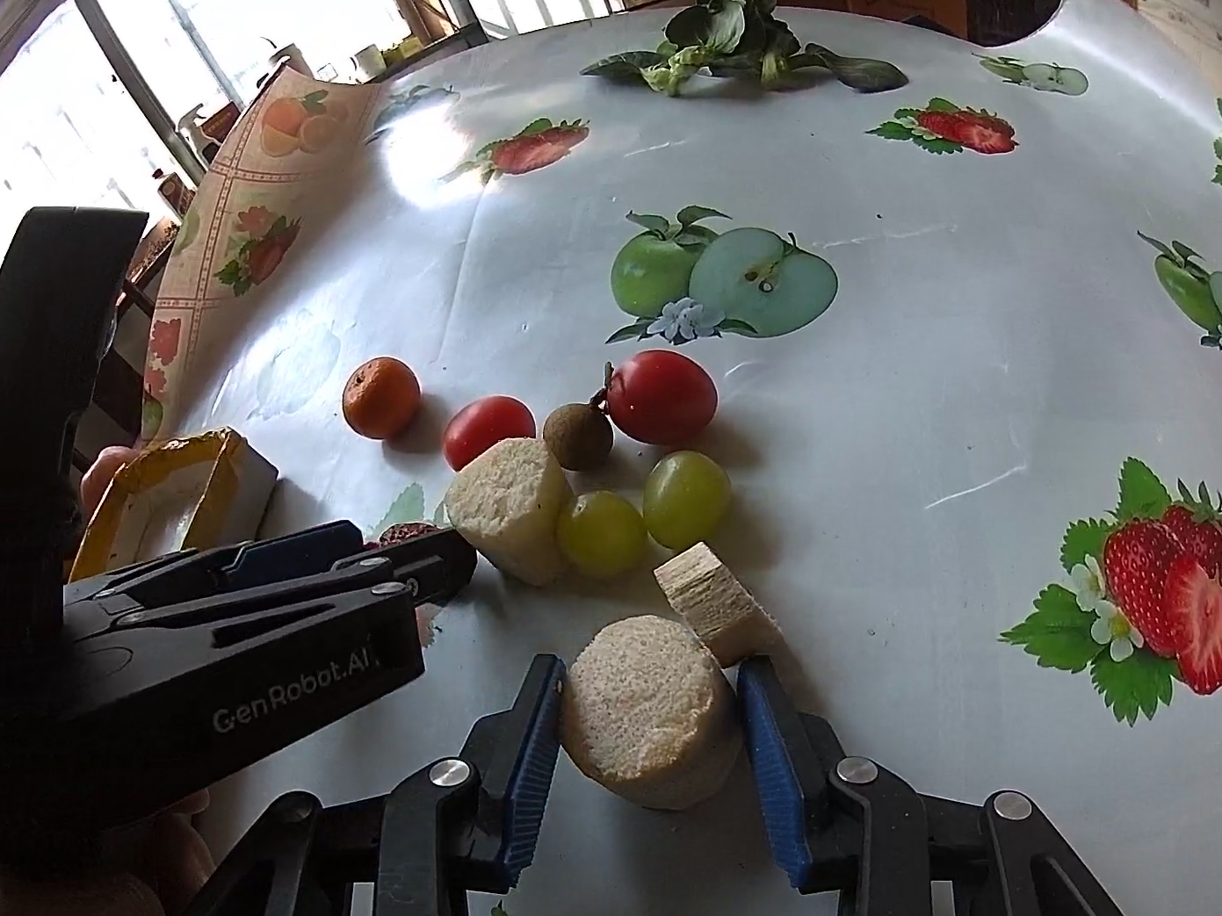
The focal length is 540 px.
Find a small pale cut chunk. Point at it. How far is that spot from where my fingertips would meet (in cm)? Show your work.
Where the fingertips would meet: pixel (653, 679), depth ≈ 12.9 cm
Small pale cut chunk: pixel (504, 502), depth ≈ 13.9 cm
Ahead = object depth - fingertip depth = 13.9 - 12.9 = 1.0 cm
Right of the fingertips ≈ -3.9 cm
Down from the fingertips ≈ -4.4 cm
Total distance = sqrt(ahead^2 + right^2 + down^2) = sqrt(1.0^2 + (-3.9)^2 + (-4.4)^2) = 6.0 cm
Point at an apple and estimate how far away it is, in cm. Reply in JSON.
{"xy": [768, 284], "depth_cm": 19.0}
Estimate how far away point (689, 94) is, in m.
0.260
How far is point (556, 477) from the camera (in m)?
0.143
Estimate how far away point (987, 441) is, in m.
0.138
